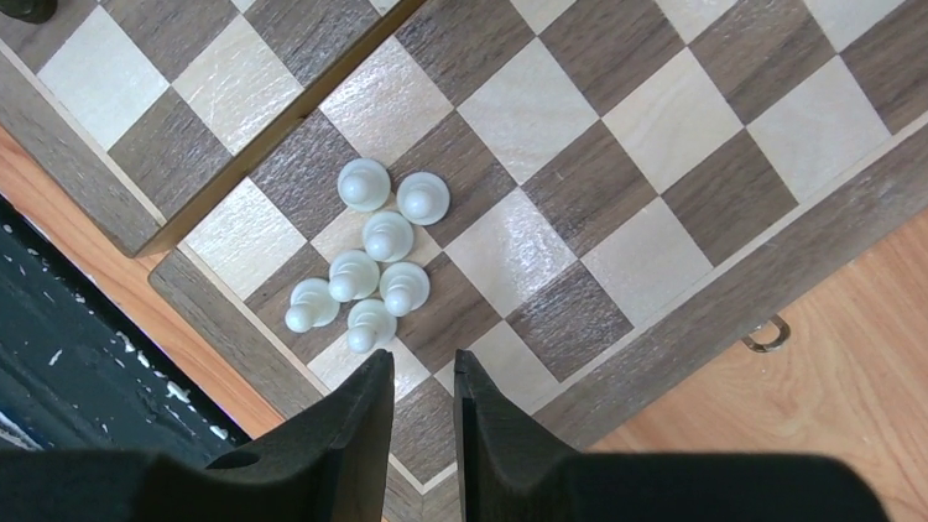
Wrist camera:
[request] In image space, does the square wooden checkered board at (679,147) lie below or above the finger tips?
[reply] Above.
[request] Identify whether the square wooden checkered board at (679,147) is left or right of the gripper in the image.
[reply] Right.
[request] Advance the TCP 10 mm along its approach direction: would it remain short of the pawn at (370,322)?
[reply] Yes.
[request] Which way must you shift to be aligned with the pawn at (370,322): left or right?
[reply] Left.
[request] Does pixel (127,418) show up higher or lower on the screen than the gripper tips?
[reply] Lower.
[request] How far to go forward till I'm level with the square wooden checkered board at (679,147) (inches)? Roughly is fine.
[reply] 2 in.
